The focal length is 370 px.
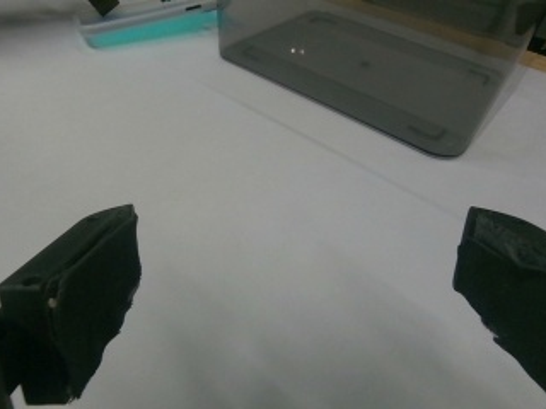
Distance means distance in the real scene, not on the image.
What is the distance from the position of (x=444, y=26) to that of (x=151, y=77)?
21.8 cm

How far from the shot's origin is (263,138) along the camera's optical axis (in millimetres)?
255

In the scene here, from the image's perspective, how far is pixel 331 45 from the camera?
0.251m

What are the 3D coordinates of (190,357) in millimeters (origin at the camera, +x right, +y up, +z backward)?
(-35, -64, -153)

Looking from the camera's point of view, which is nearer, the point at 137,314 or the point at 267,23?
the point at 137,314

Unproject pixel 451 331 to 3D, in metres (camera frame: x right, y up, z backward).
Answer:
(0.079, -0.057, -0.168)

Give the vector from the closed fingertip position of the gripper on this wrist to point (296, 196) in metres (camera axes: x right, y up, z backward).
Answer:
(0.009, 0.011, -0.106)

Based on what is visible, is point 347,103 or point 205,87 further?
point 205,87

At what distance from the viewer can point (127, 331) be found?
158 mm

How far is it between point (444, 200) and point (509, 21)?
0.098m

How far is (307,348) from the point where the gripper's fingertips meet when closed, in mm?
73

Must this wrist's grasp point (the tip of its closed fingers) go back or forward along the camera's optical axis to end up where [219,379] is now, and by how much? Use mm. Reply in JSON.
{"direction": "forward", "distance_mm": 35}

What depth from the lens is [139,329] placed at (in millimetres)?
159

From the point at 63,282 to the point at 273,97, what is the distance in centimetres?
25.3

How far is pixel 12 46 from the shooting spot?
32.8 centimetres

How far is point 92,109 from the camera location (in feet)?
0.875

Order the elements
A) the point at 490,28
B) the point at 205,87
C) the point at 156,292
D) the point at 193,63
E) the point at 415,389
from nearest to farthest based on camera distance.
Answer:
the point at 415,389 < the point at 156,292 < the point at 490,28 < the point at 205,87 < the point at 193,63

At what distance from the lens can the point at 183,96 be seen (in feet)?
0.940

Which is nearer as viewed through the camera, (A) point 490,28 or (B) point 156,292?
(B) point 156,292

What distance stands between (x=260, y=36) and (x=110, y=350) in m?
0.240

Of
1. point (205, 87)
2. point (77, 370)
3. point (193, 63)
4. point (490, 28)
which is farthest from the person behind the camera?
point (193, 63)

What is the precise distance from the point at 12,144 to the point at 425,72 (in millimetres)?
264

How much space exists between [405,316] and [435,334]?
0.57 inches

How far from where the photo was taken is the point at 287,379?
0.491 feet

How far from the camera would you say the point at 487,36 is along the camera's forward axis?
0.197m

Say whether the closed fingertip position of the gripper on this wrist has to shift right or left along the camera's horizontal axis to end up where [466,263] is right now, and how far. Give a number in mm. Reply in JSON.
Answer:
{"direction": "right", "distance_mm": 40}

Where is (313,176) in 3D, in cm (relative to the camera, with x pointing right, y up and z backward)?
(2.5, 1.7, -23.2)
